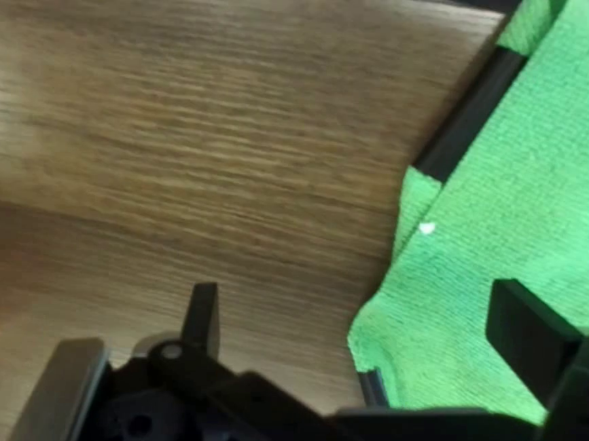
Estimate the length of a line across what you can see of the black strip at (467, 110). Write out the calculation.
True size ≈ 1.2 cm
Edge pixels: (457, 103), (485, 122)
Size in the image = √((485 − 457)² + (122 − 103)²) = 34 px
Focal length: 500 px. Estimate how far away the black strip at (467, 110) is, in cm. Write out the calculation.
Distance = focal length × true size / size in the image = 500 × 1.2 / 34 = 17.6 cm
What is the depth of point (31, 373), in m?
0.256
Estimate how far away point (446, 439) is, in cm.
8.9
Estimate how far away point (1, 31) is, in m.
0.205
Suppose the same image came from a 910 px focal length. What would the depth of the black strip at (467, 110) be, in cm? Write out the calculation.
Distance = focal length × true size / size in the image = 910 × 1.2 / 34 = 32.1 cm
